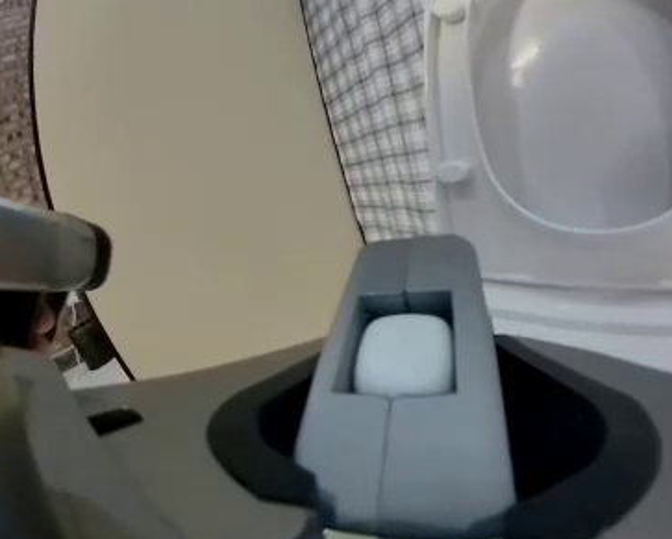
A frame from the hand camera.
Find which of the surface at (x=206, y=212) and the surface at (x=545, y=43) lies farther from the camera.
a: the surface at (x=545, y=43)
b: the surface at (x=206, y=212)
b: the surface at (x=206, y=212)

Need depth of the surface at (x=500, y=215) from the camera.
a: 459 millimetres
b: 253 millimetres
b: 253 millimetres

Does the gap between the lens and the surface at (x=311, y=37) exceed 400 millimetres?
a: Yes
b: No
a: Yes

how far behind the surface at (x=658, y=150), depth-wise, is the surface at (x=621, y=210)?
a: 51 millimetres
b: 35 millimetres
a: 51 millimetres

Between the surface at (x=545, y=43) and the surface at (x=500, y=215), how far is it?
a: 206 millimetres
b: 96 millimetres
a: 206 millimetres

How far into the scene is the surface at (x=267, y=104), counting from the camera?
a: 513 millimetres
b: 833 millimetres
c: 195 millimetres
d: 316 millimetres
b: 833 millimetres

